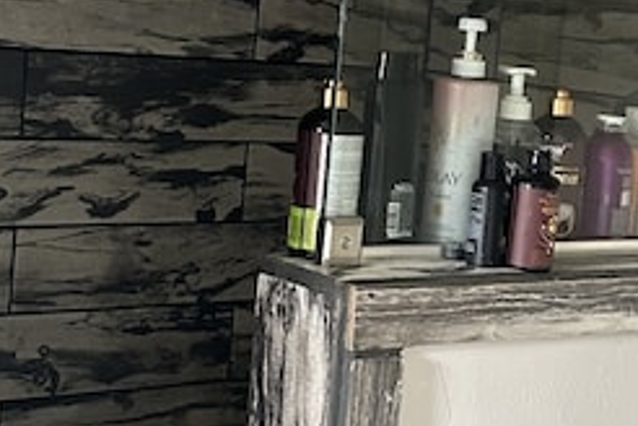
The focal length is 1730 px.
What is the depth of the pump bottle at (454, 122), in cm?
170.9
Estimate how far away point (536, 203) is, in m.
1.699
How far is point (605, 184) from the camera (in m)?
1.864
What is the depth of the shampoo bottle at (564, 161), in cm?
180.0
